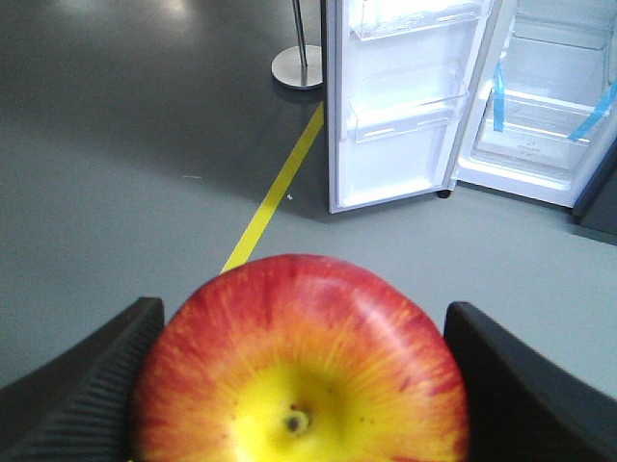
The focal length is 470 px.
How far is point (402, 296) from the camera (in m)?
0.10
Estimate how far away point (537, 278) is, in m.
1.31
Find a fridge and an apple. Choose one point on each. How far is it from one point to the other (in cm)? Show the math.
Fridge: pixel (489, 93), depth ~ 127.4 cm
Apple: pixel (296, 358), depth ~ 9.4 cm
Gap across the image ~ 60.5 cm
Depth gap = 127.4 - 9.4 = 118.0 cm
Distance = sqrt(gap across the image**2 + depth gap**2) = sqrt(60.5**2 + 118.0**2) = 132.6 cm
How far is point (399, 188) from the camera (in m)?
1.42
